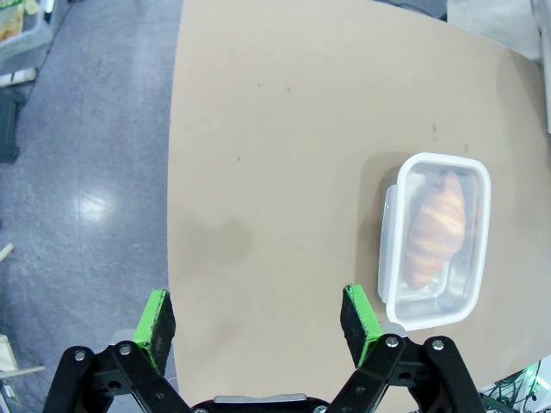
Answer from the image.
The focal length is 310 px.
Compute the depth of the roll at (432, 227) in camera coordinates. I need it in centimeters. 35.6
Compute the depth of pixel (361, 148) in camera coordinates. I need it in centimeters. 33.9
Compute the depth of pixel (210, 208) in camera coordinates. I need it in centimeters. 32.9
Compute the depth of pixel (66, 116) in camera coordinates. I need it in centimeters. 108.5
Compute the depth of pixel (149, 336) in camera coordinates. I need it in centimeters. 9.8
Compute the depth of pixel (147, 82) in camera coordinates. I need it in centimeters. 110.5
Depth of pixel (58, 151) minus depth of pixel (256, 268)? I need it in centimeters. 75.8
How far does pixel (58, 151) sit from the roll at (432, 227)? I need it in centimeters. 135.6
